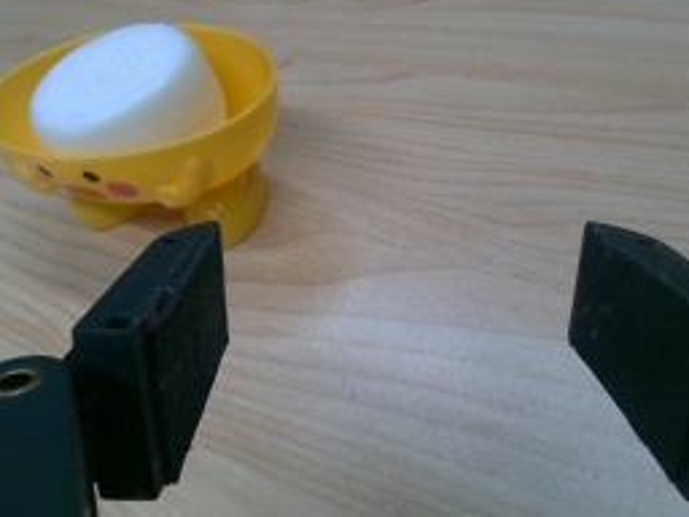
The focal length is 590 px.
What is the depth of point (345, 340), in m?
0.19
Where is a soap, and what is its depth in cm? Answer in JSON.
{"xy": [125, 87], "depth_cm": 19.2}
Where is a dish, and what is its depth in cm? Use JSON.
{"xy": [178, 173], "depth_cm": 18.7}
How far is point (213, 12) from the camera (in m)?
0.35
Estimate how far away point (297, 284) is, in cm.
20.6
